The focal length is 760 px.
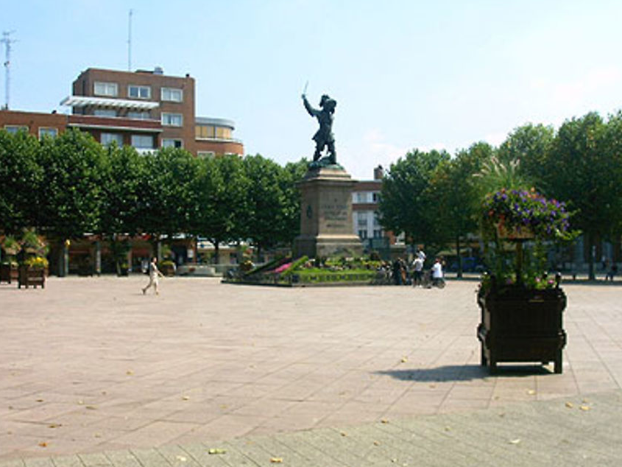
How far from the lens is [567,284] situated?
1529 inches

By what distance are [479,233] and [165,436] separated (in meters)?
5.66

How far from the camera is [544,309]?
30.4 feet

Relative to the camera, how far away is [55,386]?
29.3ft

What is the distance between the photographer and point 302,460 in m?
5.89

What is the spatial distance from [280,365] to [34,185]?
1806 inches

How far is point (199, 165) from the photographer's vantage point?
62120mm

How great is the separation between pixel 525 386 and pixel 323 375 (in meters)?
2.48

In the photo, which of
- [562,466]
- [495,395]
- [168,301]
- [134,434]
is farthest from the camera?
[168,301]

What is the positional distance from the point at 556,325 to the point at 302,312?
437 inches

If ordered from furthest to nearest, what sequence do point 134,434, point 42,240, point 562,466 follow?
1. point 42,240
2. point 134,434
3. point 562,466

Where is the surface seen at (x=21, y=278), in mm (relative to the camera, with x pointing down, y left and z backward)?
(2018, 12886, -34118)

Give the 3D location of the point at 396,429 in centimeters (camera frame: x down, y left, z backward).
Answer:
(175, -76, -677)

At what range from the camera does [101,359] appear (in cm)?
1122

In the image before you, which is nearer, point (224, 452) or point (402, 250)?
point (224, 452)

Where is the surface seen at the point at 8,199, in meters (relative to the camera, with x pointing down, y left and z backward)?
(-2.27, 20.48, -51.86)

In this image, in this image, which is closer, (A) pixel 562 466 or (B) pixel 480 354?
(A) pixel 562 466

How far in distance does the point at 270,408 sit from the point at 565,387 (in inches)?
136

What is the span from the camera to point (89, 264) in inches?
2461

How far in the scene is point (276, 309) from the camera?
21238mm

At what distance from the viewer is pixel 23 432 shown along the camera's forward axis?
22.1 feet

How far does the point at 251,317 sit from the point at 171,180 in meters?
43.0

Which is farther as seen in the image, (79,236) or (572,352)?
(79,236)
